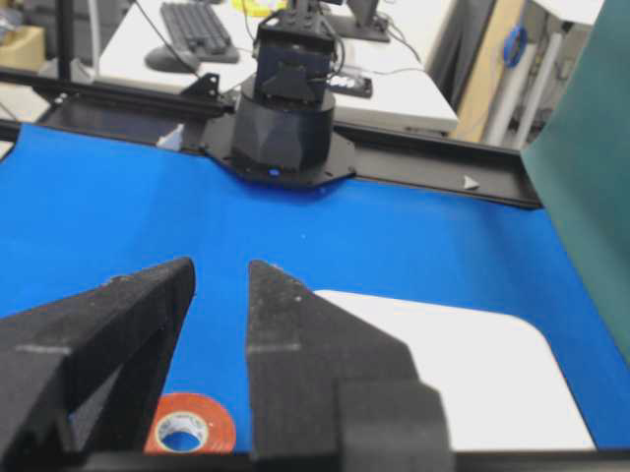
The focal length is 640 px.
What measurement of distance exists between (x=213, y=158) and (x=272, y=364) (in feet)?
2.432

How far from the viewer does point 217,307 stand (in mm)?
573

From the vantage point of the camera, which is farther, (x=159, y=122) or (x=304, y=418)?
(x=159, y=122)

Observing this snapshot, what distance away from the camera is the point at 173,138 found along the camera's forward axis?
2.709 feet

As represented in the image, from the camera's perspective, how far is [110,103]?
2.999 feet

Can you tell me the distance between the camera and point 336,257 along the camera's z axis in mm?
674

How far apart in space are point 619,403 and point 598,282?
156 millimetres

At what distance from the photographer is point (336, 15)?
1.678 m

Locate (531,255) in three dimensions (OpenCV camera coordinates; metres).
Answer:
(0.257, 0.012, 0.746)

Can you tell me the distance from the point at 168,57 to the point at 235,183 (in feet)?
1.736

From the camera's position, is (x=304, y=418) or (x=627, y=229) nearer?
(x=304, y=418)

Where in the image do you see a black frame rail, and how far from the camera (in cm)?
[433, 167], 90.5 cm

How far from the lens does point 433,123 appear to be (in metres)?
1.240

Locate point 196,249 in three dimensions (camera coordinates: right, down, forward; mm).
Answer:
(-115, 4, 643)

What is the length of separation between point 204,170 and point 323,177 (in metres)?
0.145

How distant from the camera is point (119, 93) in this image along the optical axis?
91.7cm

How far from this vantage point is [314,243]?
0.689 m

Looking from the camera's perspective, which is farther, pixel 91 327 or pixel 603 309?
pixel 603 309
